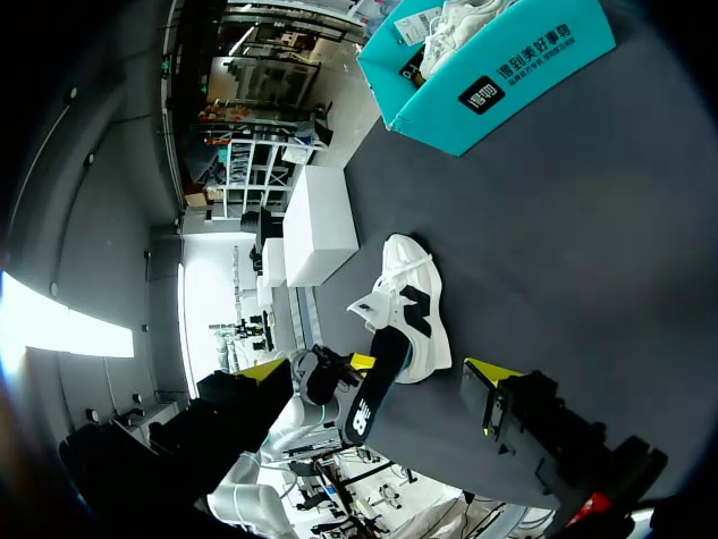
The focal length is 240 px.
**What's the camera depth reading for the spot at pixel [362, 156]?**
Approx. 660 millimetres

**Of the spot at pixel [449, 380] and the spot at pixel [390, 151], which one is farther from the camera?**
The spot at pixel [390, 151]

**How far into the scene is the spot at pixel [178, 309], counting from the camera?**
Approx. 3821 millimetres

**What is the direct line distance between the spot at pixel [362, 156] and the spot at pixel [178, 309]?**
Approx. 5019 millimetres

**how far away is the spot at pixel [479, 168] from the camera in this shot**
Approx. 329 millimetres

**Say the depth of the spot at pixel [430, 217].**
Approx. 438 millimetres

